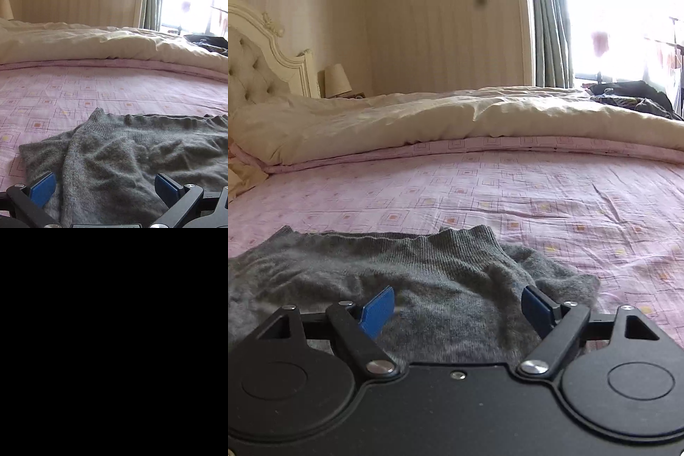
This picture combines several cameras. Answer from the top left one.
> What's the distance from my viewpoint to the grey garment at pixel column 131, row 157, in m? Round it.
Looks like 0.19 m.
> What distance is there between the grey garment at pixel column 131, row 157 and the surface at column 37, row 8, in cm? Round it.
Around 233 cm.
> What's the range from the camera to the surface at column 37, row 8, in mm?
Around 1814 mm.
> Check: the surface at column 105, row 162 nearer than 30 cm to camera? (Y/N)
Y
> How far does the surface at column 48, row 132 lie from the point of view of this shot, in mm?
250 mm or so.
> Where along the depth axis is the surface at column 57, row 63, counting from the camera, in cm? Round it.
Maybe 55 cm.
